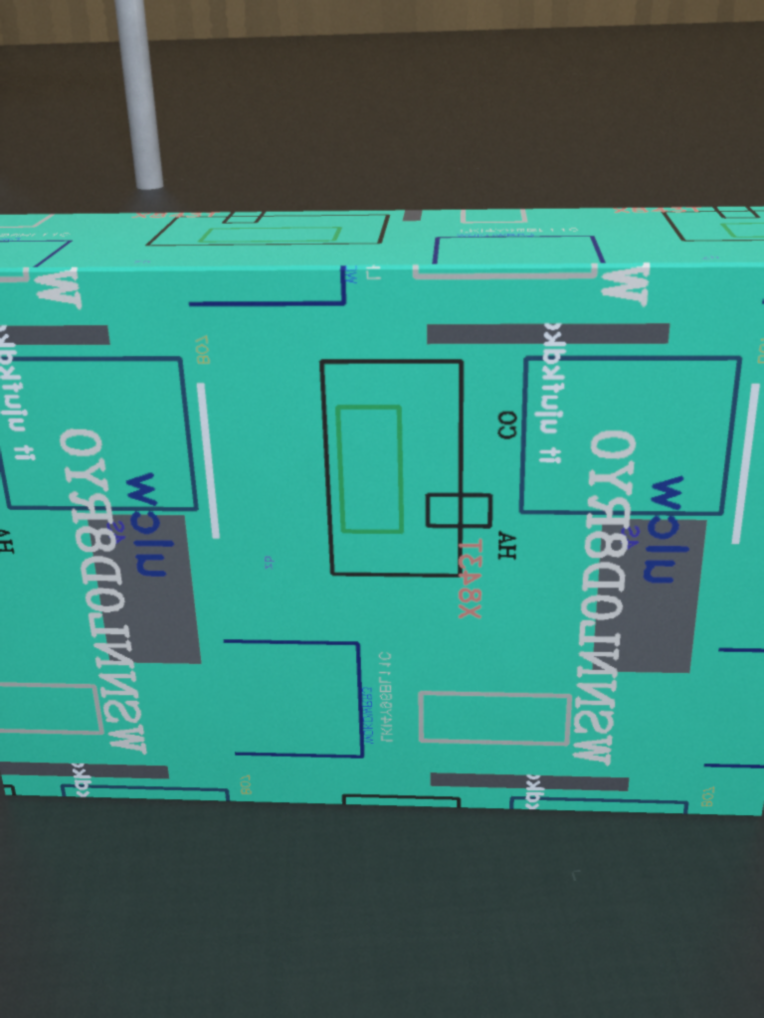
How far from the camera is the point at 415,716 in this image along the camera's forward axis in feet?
1.019

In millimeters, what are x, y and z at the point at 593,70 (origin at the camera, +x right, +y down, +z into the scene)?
(403, -837, 2171)

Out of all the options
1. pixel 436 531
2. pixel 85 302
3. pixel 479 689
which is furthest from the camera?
pixel 479 689

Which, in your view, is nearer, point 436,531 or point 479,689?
point 436,531

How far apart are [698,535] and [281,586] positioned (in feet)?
0.348

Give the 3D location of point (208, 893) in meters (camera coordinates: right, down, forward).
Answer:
(-0.045, 0.100, 0.298)

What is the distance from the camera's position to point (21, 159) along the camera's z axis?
4.538ft

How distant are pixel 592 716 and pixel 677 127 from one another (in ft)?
4.395

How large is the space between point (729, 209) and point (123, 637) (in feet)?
0.647

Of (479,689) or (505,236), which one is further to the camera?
(479,689)

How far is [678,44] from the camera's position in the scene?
8.705 ft

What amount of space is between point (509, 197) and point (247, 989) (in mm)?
944

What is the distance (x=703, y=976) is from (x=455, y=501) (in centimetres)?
12.7

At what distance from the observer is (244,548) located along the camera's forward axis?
11.46 inches

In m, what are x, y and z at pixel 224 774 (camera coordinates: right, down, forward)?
(-0.045, 0.076, 0.324)

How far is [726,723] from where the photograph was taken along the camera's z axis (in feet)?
0.999

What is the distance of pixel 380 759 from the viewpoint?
0.318m

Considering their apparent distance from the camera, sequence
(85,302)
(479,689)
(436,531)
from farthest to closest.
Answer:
(479,689)
(436,531)
(85,302)

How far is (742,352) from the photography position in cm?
25.9

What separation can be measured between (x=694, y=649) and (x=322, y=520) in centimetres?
10.2

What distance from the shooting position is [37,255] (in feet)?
0.895

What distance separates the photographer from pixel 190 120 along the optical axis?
166.3 centimetres
